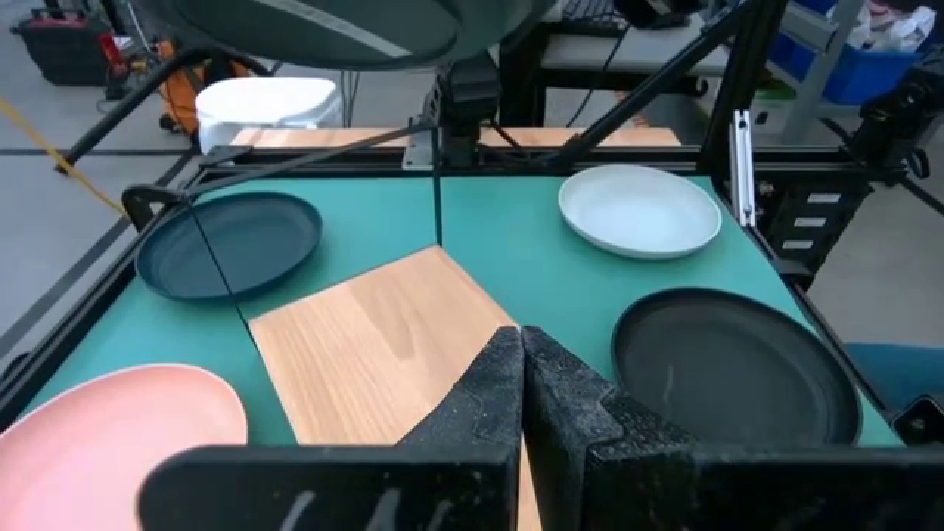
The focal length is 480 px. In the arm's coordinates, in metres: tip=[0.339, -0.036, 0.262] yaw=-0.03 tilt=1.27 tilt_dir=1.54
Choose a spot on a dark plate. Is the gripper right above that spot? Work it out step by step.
Dark plate: pixel (719, 362)
Spot straight below the gripper: below the image
Error right in the image ≈ 0.210 m
Error up in the image ≈ 0.216 m
Image right, in the arm's axes = (cos(yaw), sin(yaw)) = (cos(-0.03), sin(-0.03)) = (1.000, -0.030)
Image up, in the arm's axes = (-sin(yaw), cos(yaw)) = (0.030, 1.000)
Move = error right × image right + error up × image up = 0.210 × (1.000, -0.030) + 0.216 × (0.030, 1.000) = (0.216, 0.210) m
Target = tip + move = (0.339, -0.036) + (0.216, 0.210) = (0.555, 0.174) m
Distance to move = √(0.216² + 0.210²) = 0.301 m
Lined up (within 0.02 m)? 0.301 ≥ 0.02, so no
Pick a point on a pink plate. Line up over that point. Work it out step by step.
Pink plate: pixel (83, 449)
Spot straight below the gripper: below the image
Error right in the image ≈ -0.312 m
Error up in the image ≈ 0.131 m
Image right, in the arm's axes = (cos(yaw), sin(yaw)) = (cos(-0.03), sin(-0.03)) = (1.000, -0.030)
Image up, in the arm's axes = (-sin(yaw), cos(yaw)) = (0.030, 1.000)
Move = error right × image right + error up × image up = -0.312 × (1.000, -0.030) + 0.131 × (0.030, 1.000) = (-0.308, 0.140) m
Target = tip + move = (0.339, -0.036) + (-0.308, 0.140) = (0.031, 0.104) m
Distance to move = √((-0.308)² + 0.140²) = 0.338 m
Lined up before moving (within 0.02 m)? 0.338 ≥ 0.02, so no
